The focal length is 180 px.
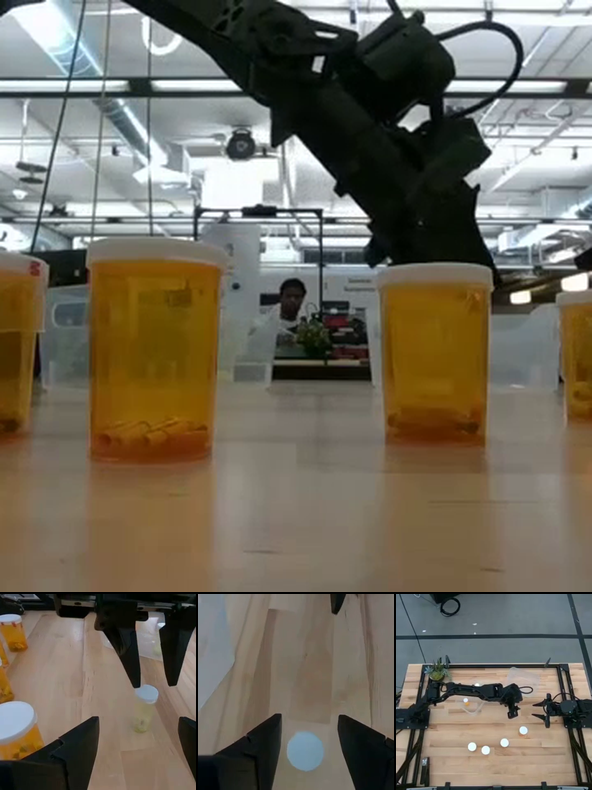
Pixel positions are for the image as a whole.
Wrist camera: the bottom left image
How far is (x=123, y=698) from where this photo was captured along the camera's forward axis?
289 mm

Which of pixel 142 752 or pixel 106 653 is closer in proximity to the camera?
pixel 142 752

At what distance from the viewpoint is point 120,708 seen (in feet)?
0.893

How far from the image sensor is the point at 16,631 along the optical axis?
1.307ft

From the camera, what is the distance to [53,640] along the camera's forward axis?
46.5 cm

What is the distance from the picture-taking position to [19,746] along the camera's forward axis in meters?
0.172

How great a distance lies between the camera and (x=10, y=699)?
0.969 feet

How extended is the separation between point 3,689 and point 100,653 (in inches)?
8.43

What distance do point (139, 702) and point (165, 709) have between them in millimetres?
83

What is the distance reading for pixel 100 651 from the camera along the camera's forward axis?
0.419 meters

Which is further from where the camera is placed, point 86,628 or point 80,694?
point 86,628

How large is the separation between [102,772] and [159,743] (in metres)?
0.080

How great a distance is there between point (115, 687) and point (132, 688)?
3.0 cm

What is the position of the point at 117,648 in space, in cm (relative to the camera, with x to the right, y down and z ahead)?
(2.1, -4.4, 17.7)

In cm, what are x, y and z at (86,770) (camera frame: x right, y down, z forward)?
(-0.5, 3.6, 8.2)

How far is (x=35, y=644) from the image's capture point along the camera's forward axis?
1.472 feet
